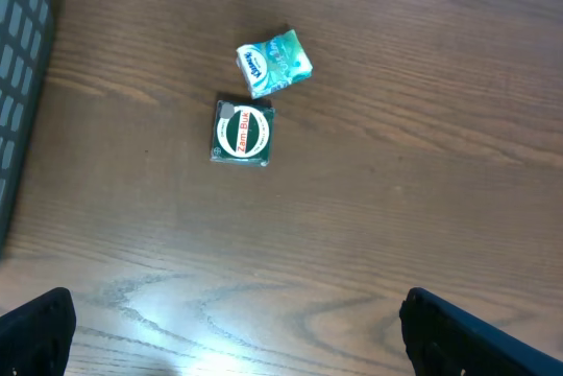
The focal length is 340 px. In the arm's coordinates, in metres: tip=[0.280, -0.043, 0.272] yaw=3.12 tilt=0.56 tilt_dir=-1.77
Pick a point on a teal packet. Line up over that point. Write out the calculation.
Teal packet: at (272, 62)
Going straight down, the gripper lands at: (205, 243)
Offset right in the image ≈ 0.066 m
Offset up in the image ≈ 0.192 m
Image right, in the arm's axes = (cos(yaw), sin(yaw)) = (cos(3.12), sin(3.12)) = (-1.000, 0.022)
Image up, in the arm's axes = (-sin(yaw), cos(yaw)) = (-0.022, -1.000)
Move = offset right · image right + offset up · image up = 0.066 · (-1.000, 0.022) + 0.192 · (-0.022, -1.000) = (-0.070, -0.191) m
Target = tip + move = (0.280, -0.043) + (-0.070, -0.191) = (0.210, -0.234) m
Distance to move = √((-0.070)² + (-0.191)²) = 0.203 m
Already lined up (within 0.02 m)? 0.203 ≥ 0.02, so no
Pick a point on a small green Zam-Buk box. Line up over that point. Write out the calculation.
Small green Zam-Buk box: at (243, 124)
Going straight down, the gripper lands at: (205, 243)
Offset right in the image ≈ 0.037 m
Offset up in the image ≈ 0.127 m
Image right, in the arm's axes = (cos(yaw), sin(yaw)) = (cos(3.12), sin(3.12)) = (-1.000, 0.022)
Image up, in the arm's axes = (-sin(yaw), cos(yaw)) = (-0.022, -1.000)
Move = offset right · image right + offset up · image up = 0.037 · (-1.000, 0.022) + 0.127 · (-0.022, -1.000) = (-0.040, -0.126) m
Target = tip + move = (0.280, -0.043) + (-0.040, -0.126) = (0.240, -0.169) m
Distance to move = √((-0.040)² + (-0.126)²) = 0.132 m
Already lined up (within 0.02 m)? 0.132 ≥ 0.02, so no
